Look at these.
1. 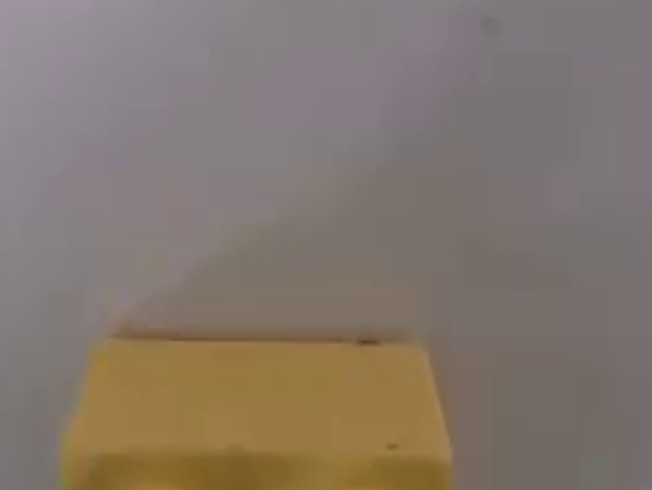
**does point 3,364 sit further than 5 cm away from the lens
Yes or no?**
yes

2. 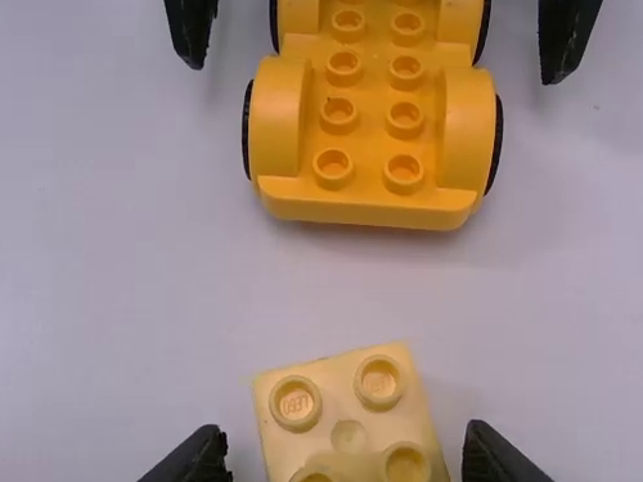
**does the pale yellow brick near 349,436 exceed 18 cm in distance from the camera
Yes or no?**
no

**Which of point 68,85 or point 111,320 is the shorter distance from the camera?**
point 111,320

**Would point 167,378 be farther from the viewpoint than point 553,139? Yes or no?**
no

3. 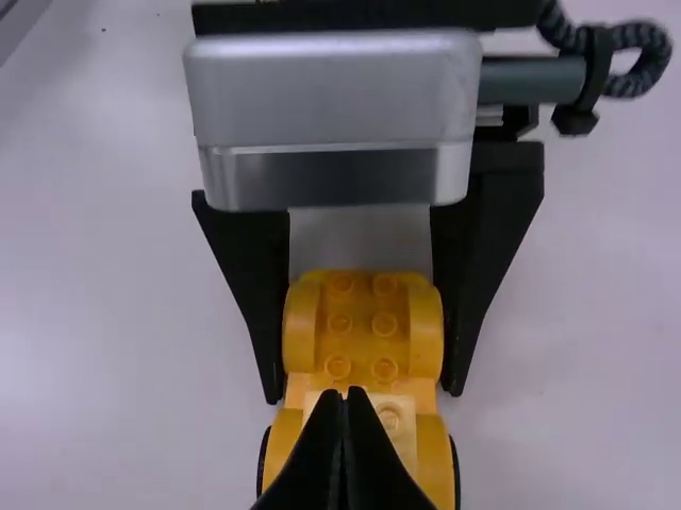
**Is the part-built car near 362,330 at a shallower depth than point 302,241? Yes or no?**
yes

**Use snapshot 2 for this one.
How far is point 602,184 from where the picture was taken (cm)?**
13.9 cm

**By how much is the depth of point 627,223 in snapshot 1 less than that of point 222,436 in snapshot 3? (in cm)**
6.1 cm

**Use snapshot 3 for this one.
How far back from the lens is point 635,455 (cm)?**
14.5 cm

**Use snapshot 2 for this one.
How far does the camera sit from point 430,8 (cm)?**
14.3 cm

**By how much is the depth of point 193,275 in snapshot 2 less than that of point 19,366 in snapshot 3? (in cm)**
4.2 cm

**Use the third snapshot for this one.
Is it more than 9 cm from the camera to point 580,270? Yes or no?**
yes

